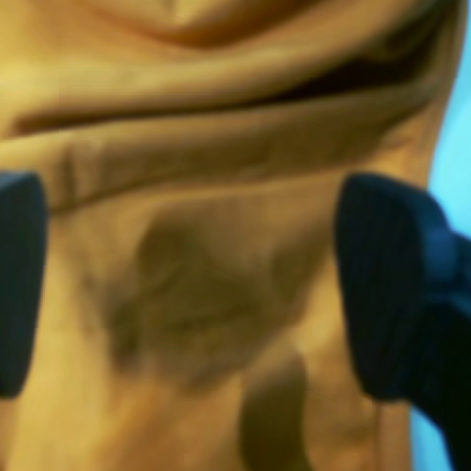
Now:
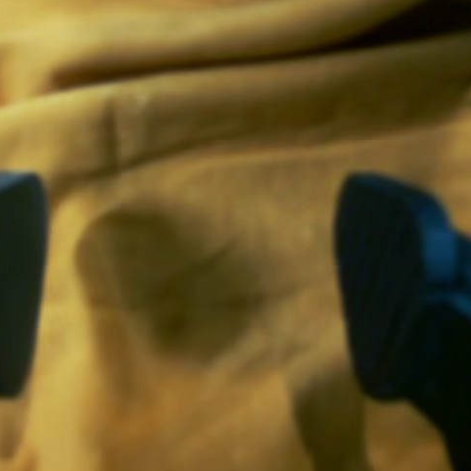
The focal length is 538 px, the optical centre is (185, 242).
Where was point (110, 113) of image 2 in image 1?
[68, 155]
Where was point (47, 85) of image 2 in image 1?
[10, 130]
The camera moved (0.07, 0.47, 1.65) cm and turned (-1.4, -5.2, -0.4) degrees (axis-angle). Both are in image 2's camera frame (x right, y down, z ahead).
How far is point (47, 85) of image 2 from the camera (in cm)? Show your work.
Match in image 1: (10, 130)
Lens distortion: small
Without the rotation = (10, 130) rotated by (1.4, 5.2, 0.4) degrees = (63, 118)
Parallax in y = 118 - 85 = 33 px
Pixels from centre = 118 - 242 = -124 px
Depth = (focal length * move down - pixels from centre * move ahead) / parallax = (538 * 0.47 - (-124) * 1.65) / 33 = (252.86 - (-204.6)) / 33 = 457.46 / 33 = 13.9 cm
